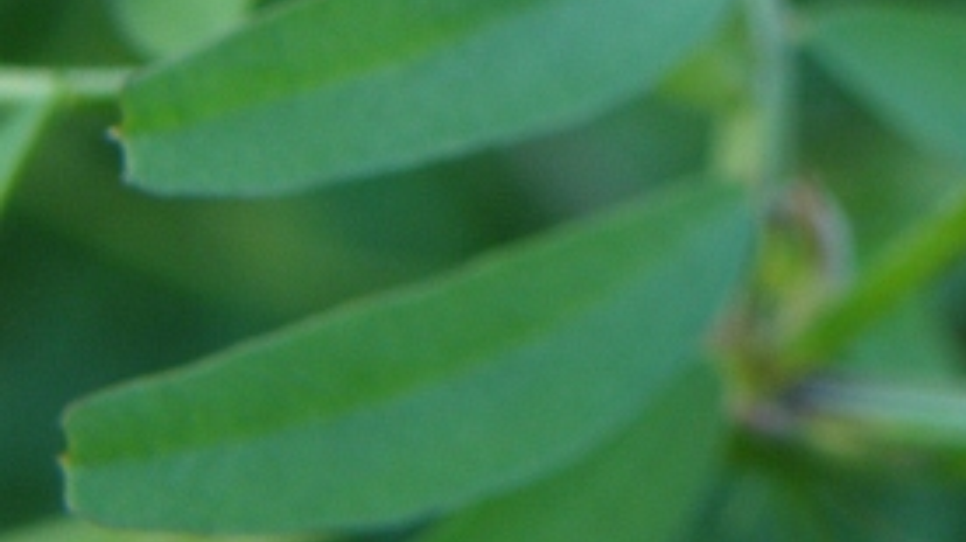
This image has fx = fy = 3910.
End to end, the green leaflet at x=418, y=386 spans about 0.6 in.
